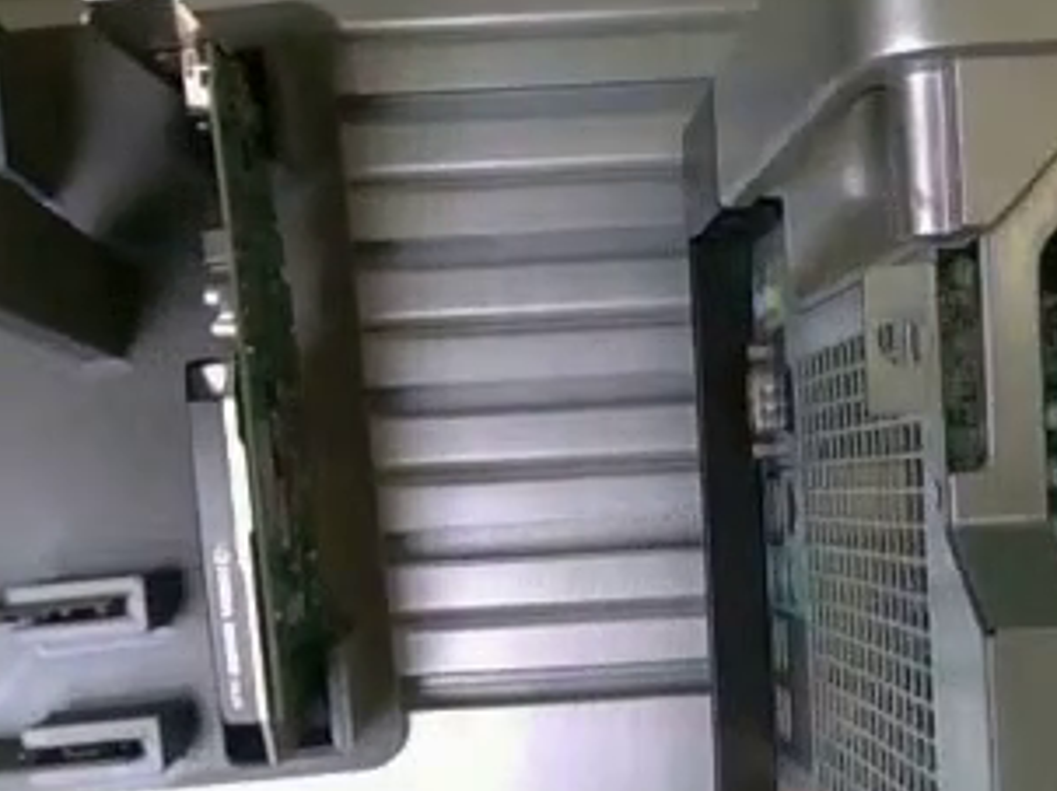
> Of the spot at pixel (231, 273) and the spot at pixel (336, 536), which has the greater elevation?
It's the spot at pixel (231, 273).
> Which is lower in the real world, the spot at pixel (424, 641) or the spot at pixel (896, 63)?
It's the spot at pixel (424, 641).
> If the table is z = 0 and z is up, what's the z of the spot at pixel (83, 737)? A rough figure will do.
It's 3 centimetres up.
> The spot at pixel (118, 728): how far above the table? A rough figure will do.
It's 3 centimetres up.
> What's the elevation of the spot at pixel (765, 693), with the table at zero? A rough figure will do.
Its height is 2 centimetres.
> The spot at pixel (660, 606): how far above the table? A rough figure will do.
Its height is 0 centimetres.
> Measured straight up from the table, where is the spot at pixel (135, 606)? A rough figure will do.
It's 3 centimetres up.
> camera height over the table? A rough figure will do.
The camera is at 38 centimetres.
